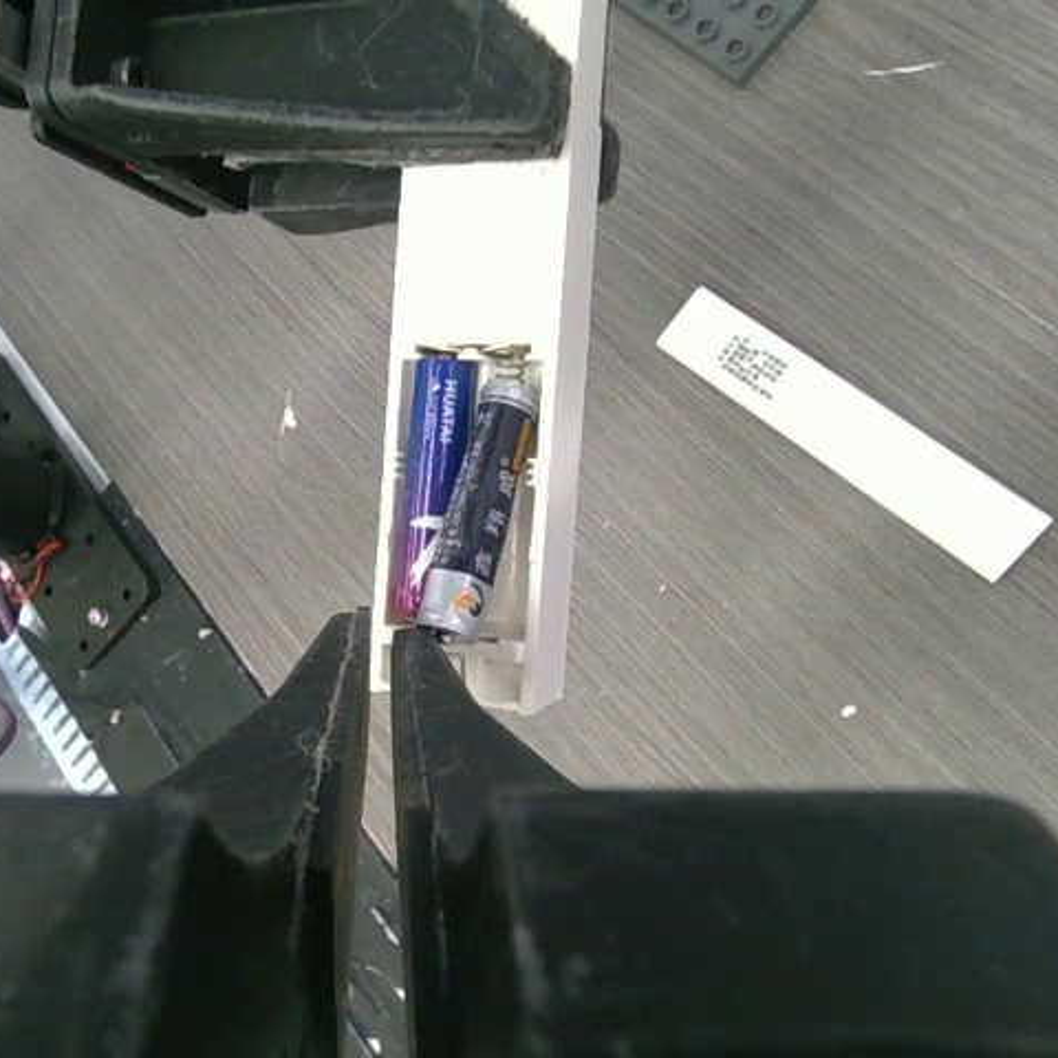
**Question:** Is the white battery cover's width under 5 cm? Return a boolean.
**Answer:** True

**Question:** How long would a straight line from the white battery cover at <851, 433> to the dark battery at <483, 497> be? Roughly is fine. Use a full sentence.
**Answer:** A string stretched from the white battery cover to the dark battery at <483, 497> would measure 26 cm.

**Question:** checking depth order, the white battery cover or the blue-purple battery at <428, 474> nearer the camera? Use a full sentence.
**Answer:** When the white battery cover and the blue-purple battery at <428, 474> are compared by distance to the camera, the closer is the blue-purple battery.

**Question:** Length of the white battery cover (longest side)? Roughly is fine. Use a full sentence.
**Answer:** In the real world, the longest dimension of the white battery cover is about 15 cm.

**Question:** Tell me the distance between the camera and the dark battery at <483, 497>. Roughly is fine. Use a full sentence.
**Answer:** The camera sees the dark battery at <483, 497> at a depth of 15 cm.

